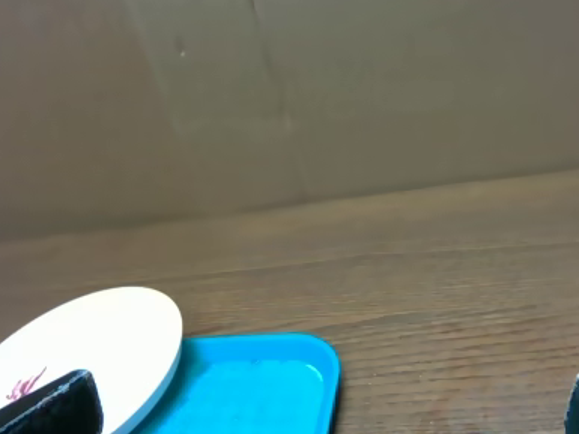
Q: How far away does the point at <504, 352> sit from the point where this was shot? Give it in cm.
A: 33.0 centimeters
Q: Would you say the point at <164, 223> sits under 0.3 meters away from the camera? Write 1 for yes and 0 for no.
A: 0
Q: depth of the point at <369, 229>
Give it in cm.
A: 55.0 centimeters
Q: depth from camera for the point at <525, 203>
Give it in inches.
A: 20.0 inches
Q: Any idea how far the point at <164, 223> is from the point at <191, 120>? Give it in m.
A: 0.165 meters
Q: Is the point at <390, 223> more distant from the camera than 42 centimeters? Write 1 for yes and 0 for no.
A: 1
